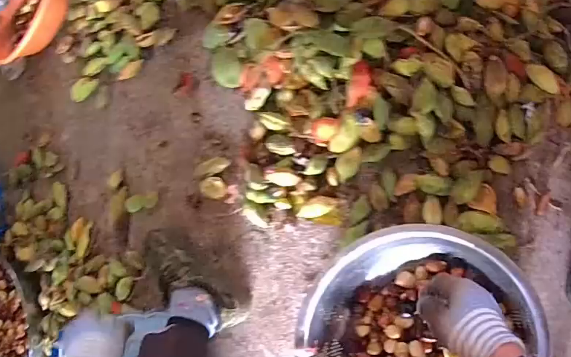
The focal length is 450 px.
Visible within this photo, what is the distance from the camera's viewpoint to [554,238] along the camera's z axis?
56.5 centimetres

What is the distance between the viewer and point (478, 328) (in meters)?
0.362

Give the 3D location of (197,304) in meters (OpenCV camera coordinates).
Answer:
(-0.141, 0.192, 0.680)

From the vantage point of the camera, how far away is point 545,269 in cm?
56.1

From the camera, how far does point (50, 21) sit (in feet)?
3.204

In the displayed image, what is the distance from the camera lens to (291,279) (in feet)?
2.384

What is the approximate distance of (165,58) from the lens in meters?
0.871

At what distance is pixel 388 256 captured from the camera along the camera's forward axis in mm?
651

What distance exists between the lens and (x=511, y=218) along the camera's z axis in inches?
23.61

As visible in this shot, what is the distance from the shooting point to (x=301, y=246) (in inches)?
28.41
